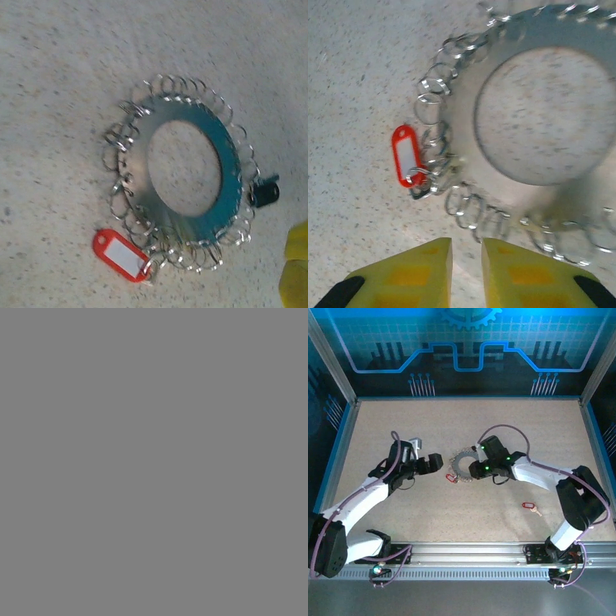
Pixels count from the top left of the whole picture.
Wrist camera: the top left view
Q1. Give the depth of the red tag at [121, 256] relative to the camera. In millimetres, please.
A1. 220 mm

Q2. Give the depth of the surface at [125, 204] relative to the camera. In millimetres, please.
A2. 236 mm

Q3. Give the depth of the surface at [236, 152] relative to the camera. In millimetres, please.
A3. 319 mm

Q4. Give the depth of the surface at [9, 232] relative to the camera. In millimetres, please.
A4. 183 mm

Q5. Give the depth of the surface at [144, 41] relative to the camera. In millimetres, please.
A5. 286 mm

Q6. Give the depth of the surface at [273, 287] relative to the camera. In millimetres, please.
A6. 311 mm

